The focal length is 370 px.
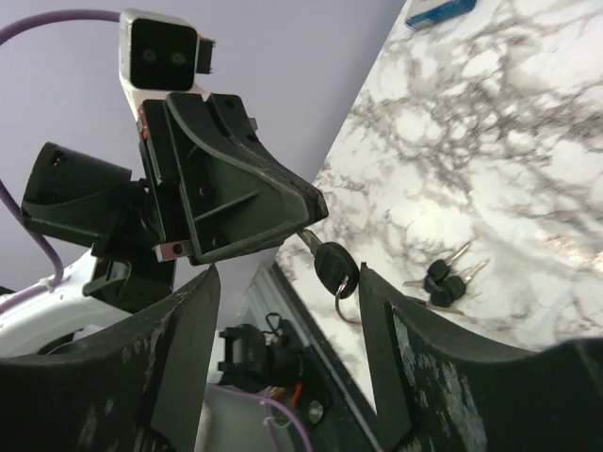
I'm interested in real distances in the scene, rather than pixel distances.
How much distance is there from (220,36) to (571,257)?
609mm

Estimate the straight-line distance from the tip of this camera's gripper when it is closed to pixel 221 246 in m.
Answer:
0.072

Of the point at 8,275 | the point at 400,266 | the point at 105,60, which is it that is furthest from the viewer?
the point at 8,275

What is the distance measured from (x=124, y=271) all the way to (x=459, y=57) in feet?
1.708

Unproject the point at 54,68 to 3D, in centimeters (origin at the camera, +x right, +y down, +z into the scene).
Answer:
(-38.7, -24.7, 56.6)

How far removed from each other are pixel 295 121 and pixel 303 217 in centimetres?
61.9

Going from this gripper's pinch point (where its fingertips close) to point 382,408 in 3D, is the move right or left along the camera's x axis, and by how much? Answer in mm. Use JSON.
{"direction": "right", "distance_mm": 29}

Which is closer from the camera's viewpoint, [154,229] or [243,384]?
[154,229]

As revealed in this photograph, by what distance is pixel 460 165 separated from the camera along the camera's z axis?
0.473 meters

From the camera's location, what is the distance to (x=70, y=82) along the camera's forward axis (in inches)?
22.86

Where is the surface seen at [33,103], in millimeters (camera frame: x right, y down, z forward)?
(-425, -196, 573)

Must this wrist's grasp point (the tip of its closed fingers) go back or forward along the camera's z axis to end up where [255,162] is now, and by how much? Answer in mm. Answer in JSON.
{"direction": "forward", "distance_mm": 39}

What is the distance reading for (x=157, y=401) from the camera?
0.281ft

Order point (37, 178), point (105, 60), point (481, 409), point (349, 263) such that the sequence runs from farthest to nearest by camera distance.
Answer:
point (105, 60), point (37, 178), point (349, 263), point (481, 409)

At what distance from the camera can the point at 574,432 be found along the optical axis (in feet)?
0.119

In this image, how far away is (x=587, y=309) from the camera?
1.027 feet

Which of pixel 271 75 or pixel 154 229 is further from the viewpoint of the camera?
pixel 271 75

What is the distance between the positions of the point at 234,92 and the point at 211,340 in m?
0.626

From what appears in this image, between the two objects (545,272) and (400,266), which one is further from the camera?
(400,266)

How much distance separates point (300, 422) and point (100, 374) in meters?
0.565

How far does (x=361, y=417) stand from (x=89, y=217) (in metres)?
0.408

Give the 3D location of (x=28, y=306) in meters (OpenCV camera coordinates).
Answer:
(-0.272, 0.078, 0.361)

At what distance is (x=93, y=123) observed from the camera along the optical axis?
0.616 meters

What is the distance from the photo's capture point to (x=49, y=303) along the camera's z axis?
347mm

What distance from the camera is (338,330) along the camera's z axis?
0.570m

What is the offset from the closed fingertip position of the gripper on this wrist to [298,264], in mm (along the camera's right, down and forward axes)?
(-5, 51, 578)

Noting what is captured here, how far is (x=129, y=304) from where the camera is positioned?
32.6 centimetres
